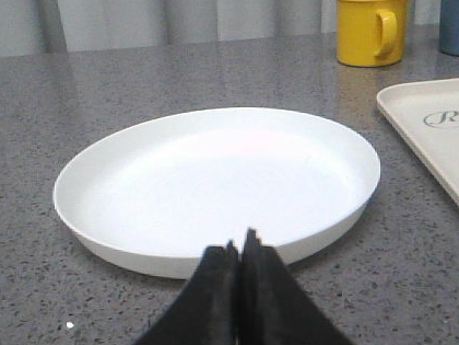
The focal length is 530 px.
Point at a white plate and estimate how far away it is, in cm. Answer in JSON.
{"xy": [177, 185], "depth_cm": 33.4}
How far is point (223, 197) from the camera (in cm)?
31.6
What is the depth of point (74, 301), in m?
0.24
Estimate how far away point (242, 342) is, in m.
0.10
